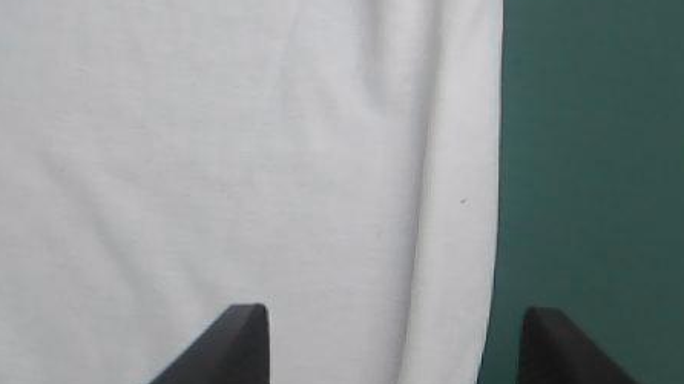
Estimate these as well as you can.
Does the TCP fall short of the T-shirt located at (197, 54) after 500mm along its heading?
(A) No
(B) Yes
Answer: A
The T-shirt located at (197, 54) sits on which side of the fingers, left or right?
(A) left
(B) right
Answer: A
